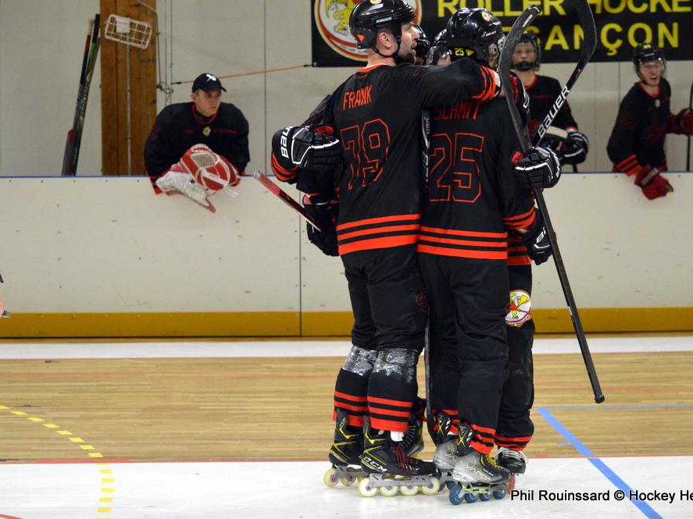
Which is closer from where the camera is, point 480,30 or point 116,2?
point 480,30

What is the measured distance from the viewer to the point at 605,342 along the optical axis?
1394 cm

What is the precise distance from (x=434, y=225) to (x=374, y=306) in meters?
0.33

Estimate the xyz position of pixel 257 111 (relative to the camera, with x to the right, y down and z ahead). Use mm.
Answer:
(-755, -1258, 18048)

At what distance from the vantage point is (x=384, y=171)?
6.83 metres

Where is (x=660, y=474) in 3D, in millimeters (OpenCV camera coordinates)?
(1068, 730, 7237)

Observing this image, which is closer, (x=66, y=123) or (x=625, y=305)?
(x=625, y=305)

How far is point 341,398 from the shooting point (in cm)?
723

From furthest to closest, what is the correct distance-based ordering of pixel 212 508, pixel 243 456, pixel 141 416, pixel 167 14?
pixel 167 14 → pixel 141 416 → pixel 243 456 → pixel 212 508

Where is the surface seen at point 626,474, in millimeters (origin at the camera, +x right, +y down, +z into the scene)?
(952, 734, 7249)

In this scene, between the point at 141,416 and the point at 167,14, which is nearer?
the point at 141,416

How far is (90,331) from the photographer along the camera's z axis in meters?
14.7

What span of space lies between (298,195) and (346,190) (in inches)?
295

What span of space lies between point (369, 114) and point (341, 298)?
7.87 metres

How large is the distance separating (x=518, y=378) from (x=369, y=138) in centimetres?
95

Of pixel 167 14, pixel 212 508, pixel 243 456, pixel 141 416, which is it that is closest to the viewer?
pixel 212 508

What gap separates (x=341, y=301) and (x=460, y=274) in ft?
26.2

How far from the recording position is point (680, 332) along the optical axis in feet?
48.3

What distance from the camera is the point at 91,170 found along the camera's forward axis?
18.1 m

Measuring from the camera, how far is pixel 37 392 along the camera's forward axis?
35.3 ft

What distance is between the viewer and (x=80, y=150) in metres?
18.0

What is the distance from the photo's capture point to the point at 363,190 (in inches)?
272

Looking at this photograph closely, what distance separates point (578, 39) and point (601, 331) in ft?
10.8
